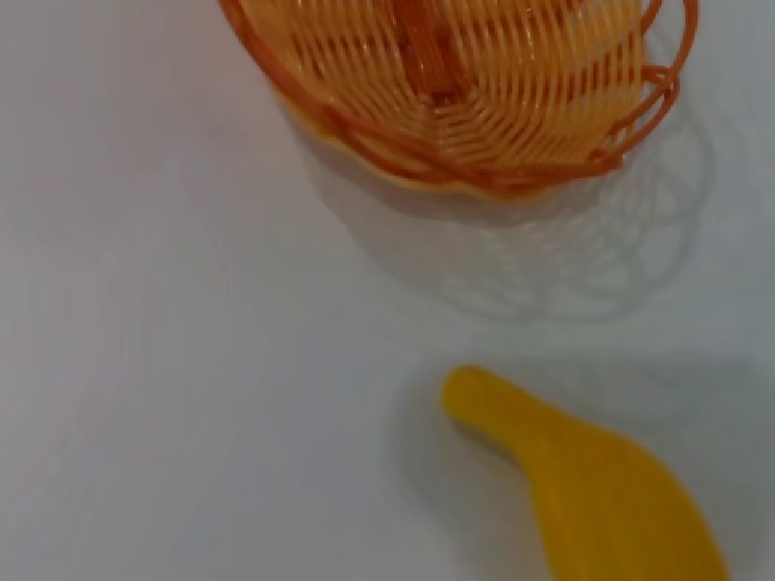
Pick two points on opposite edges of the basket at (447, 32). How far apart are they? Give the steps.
True span ~ 11.3 cm
Edges: (244, 44), (691, 44)
Apparent span = 691 - 244 = 447 px
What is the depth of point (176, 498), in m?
0.205
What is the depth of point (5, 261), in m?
0.221
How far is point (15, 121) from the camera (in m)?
0.238
